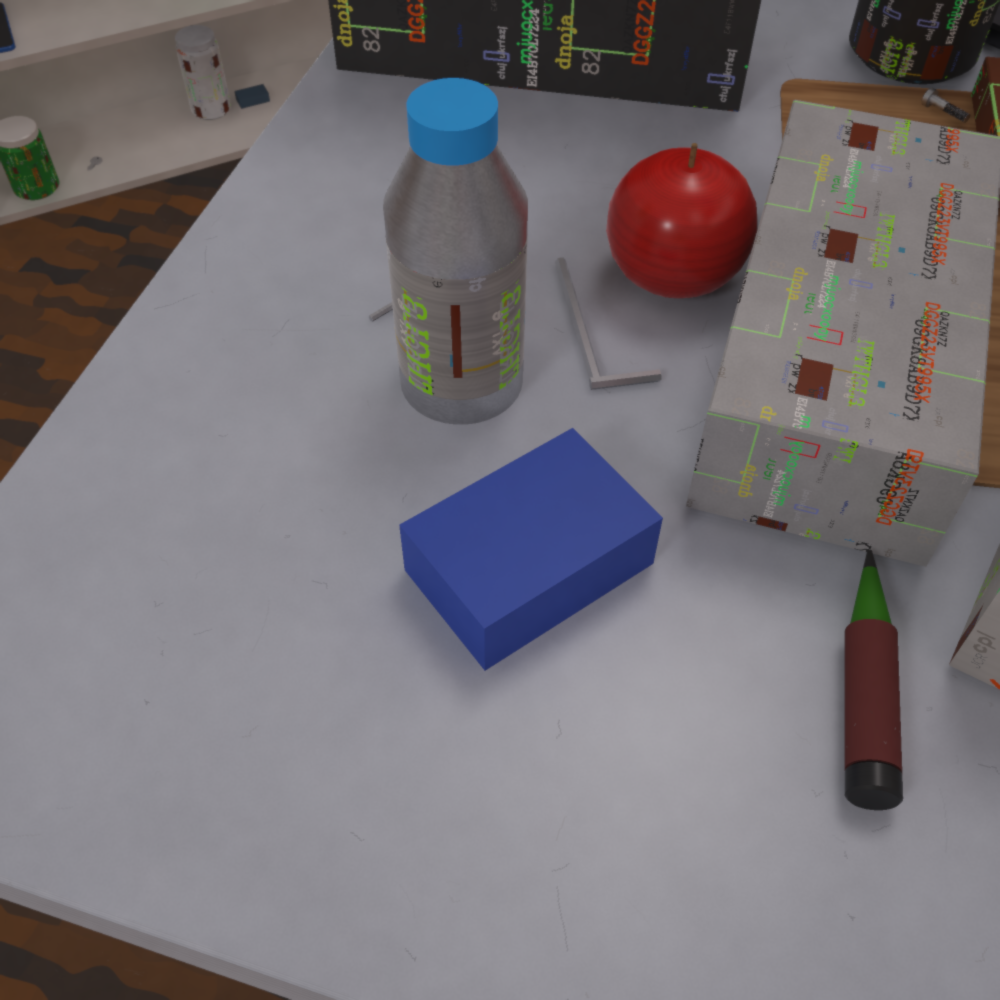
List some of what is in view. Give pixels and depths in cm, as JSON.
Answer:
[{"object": "bolt", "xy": [943, 105], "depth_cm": 57.1}, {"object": "marker", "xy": [872, 699], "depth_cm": 35.6}]

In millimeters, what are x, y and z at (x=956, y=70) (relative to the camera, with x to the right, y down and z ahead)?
(244, -229, 587)

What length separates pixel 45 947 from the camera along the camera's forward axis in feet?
3.843

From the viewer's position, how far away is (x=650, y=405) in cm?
45.5

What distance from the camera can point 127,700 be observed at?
14.70 inches

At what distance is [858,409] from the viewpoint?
1.233 feet

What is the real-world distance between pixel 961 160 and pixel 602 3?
7.73 inches

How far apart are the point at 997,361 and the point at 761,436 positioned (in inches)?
6.15

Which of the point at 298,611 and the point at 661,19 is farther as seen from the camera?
the point at 661,19

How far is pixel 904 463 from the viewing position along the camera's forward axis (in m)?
0.367

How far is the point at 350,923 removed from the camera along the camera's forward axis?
32.9cm

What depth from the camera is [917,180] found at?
0.452 m

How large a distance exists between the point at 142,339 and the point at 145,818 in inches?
8.58

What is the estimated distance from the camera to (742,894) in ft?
1.099

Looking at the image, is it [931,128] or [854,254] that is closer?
[854,254]

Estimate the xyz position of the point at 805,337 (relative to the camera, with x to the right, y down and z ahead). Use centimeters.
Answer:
(11.0, -5.9, 39.7)

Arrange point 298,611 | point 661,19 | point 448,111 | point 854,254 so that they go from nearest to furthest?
point 448,111 → point 298,611 → point 854,254 → point 661,19

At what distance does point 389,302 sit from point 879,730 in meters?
0.274
